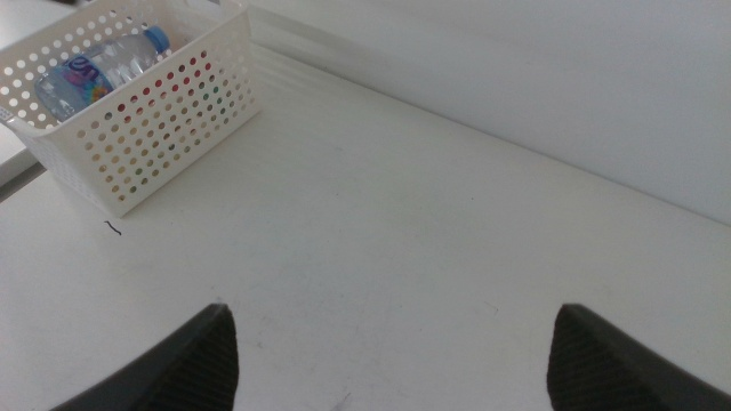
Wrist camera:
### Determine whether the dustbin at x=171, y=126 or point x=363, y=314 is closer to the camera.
Point x=363, y=314.

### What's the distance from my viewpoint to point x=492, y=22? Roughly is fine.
21 inches.

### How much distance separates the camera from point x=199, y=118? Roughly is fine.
23 inches.

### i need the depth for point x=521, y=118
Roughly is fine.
23 inches.

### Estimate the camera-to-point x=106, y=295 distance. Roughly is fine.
20 inches.

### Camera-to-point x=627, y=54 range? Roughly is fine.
19 inches.

